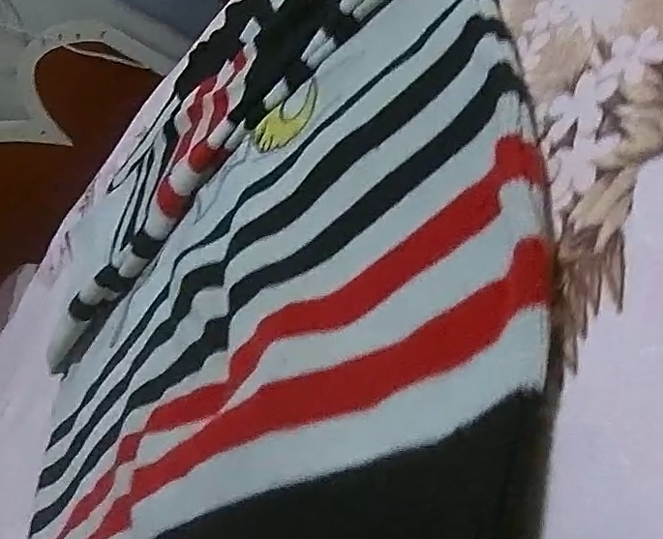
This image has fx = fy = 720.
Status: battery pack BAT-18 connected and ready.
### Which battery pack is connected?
The connected battery pack is BAT-18.

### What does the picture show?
A striped piece of fabric in pale grey, black and red lies on a light surface with a floral pattern.

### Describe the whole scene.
A piece of pale fabric with black and red stripes lies partly folded on a light surface printed with flowers and brown leaves. A small yellow mark is visible on the fabric, and its lower part is solid black. A dark reddish-brown area with a pale curved edge is at the upper left.

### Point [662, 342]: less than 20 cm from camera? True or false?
true

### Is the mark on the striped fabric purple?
No, it's yellow.

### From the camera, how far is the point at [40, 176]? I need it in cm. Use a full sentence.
The camera depth at the point at [40, 176] is 208.7 cm.

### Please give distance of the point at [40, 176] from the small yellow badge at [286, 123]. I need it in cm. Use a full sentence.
The actual distance between the point at [40, 176] and the small yellow badge at [286, 123] is close to 194.3 cm.

